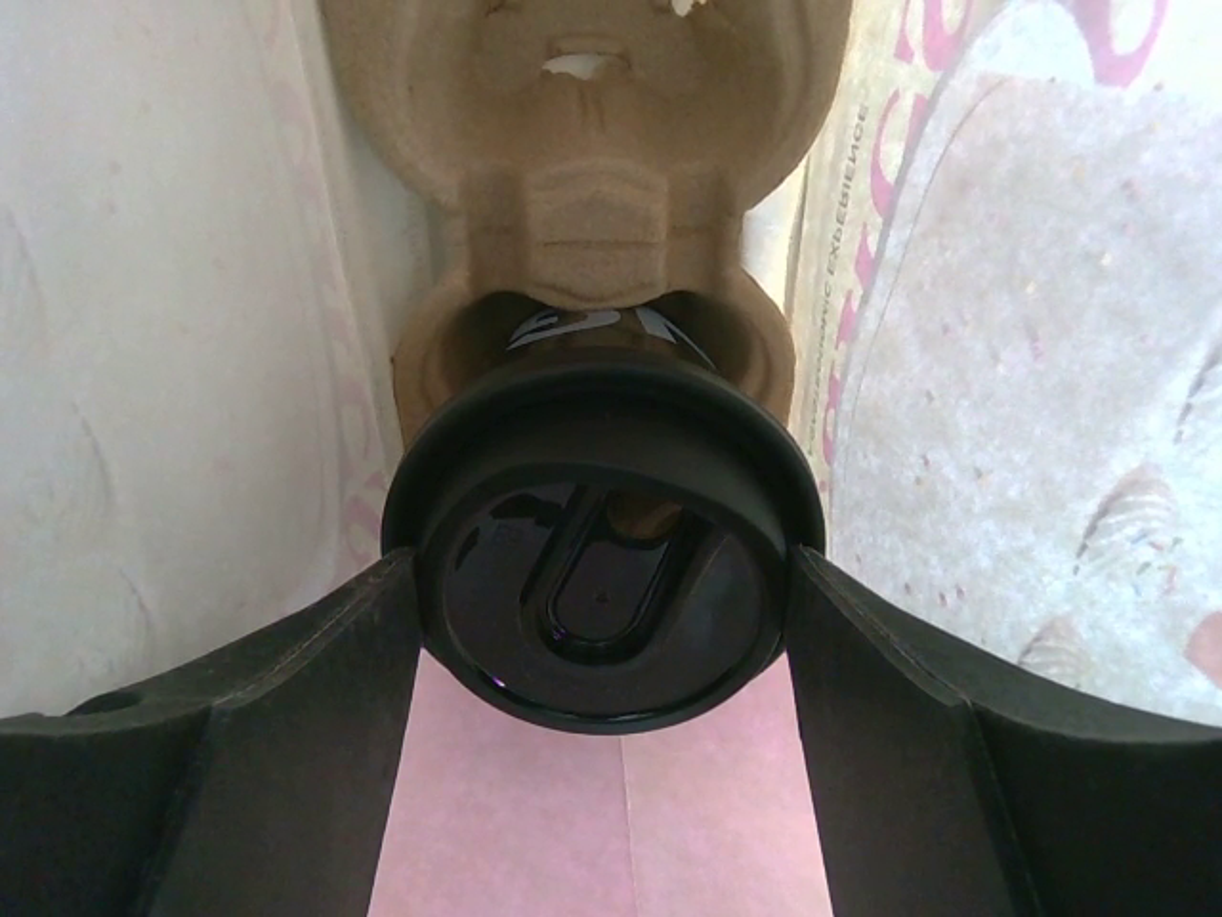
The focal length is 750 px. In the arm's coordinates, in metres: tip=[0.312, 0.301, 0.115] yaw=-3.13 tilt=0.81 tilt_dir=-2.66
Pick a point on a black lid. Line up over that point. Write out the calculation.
Black lid: pixel (600, 507)
Going straight down, the gripper lands at: (604, 563)
Error right in the picture ≈ -0.010 m
Error up in the picture ≈ 0.022 m
Picture right, in the arm's axes = (cos(yaw), sin(yaw)) = (cos(-3.13), sin(-3.13)) = (-1.000, -0.012)
Picture up, in the arm's axes = (-sin(yaw), cos(yaw)) = (0.012, -1.000)
Move = error right × picture right + error up × picture up = -0.010 × (-1.000, -0.012) + 0.022 × (0.012, -1.000) = (0.010, -0.022) m
Target = tip + move = (0.312, 0.301) + (0.010, -0.022) = (0.322, 0.279) m
Length of the move = √(0.010² + (-0.022)²) = 0.024 m
Lined up already (within 0.02 m)? 0.024 ≥ 0.02, so no
